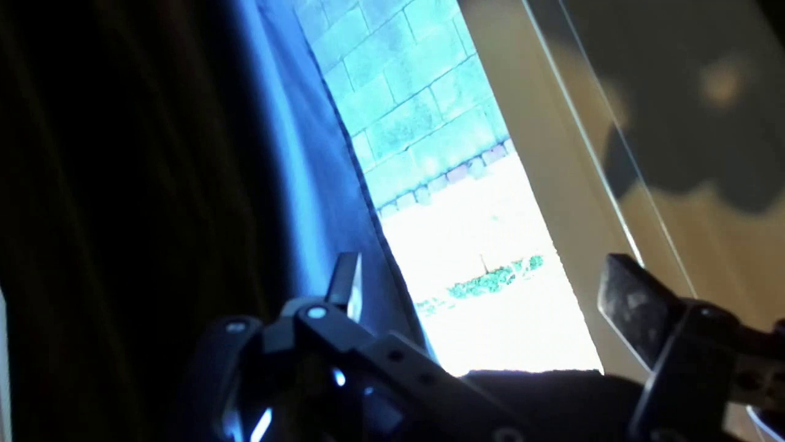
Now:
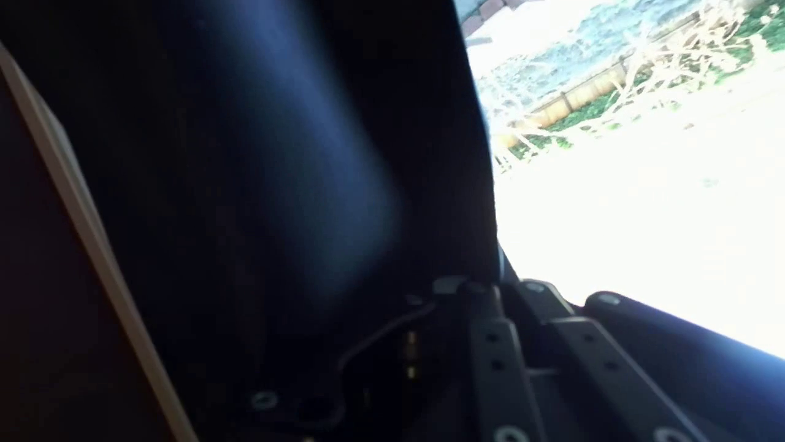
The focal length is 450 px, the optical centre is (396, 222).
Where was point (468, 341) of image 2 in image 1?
on the gripper
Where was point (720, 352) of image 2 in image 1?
on the gripper
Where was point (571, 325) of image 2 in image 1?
on the gripper
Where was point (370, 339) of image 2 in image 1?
on the gripper
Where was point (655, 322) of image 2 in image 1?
on the gripper
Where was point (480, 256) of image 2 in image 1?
on the gripper
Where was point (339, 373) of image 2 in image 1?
on the gripper
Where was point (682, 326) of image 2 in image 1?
on the gripper
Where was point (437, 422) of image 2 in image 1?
on the gripper
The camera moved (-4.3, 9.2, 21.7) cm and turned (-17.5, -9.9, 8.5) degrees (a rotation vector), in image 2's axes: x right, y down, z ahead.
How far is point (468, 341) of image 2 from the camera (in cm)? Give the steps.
Same point in image 1: it moves with the camera, so can't triangulate
Depth by eye: about 9.6 cm
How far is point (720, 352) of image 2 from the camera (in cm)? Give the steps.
Same point in image 1: it moves with the camera, so can't triangulate
Depth by eye: about 10.0 cm
